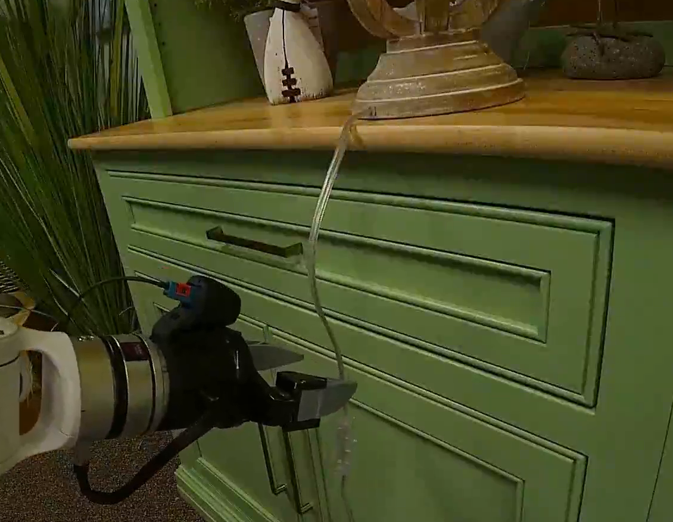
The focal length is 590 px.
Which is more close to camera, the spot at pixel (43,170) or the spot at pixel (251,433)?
The spot at pixel (251,433) is nearer.
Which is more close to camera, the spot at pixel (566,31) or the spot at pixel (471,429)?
The spot at pixel (471,429) is nearer.
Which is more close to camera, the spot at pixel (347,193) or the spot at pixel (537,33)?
The spot at pixel (347,193) is nearer.
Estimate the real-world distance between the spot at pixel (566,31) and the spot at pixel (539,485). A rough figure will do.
Somewhere around 22 inches.
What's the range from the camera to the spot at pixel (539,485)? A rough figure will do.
It's about 18 inches away.
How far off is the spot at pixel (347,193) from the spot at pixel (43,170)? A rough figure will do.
approx 42 inches
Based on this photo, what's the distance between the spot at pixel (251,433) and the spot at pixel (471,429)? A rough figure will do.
Roughly 18 inches in a straight line.
